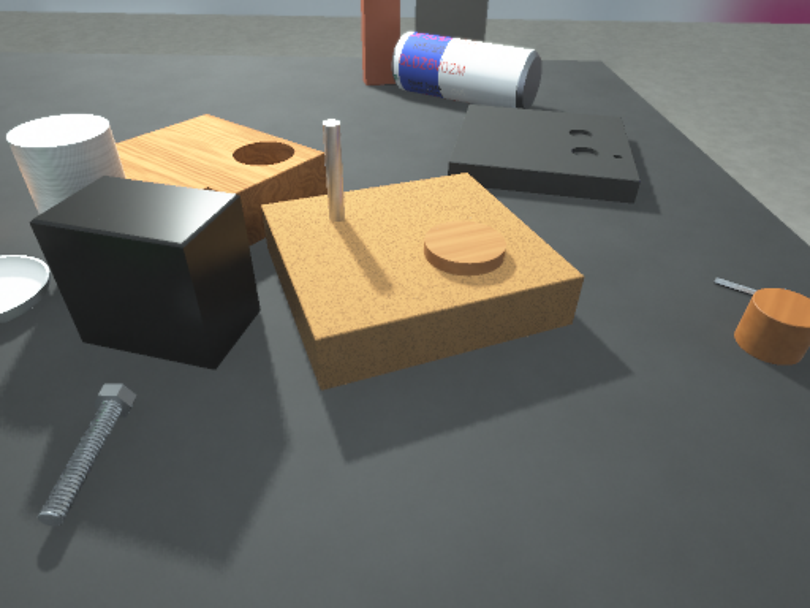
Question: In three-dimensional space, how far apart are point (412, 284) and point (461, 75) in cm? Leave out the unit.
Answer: 32.4

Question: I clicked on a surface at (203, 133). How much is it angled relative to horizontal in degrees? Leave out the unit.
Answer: 0

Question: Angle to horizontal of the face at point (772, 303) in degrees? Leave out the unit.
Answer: 0

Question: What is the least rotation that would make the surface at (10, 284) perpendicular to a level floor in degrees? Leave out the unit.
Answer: 90

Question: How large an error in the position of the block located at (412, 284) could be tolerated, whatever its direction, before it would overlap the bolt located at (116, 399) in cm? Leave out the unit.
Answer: 7.0

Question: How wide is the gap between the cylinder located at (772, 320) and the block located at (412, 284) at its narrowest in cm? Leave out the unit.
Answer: 7.6

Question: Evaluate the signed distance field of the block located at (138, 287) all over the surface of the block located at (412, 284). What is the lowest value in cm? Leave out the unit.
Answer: 1.4

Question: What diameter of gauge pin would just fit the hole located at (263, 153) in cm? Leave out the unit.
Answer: 3.7

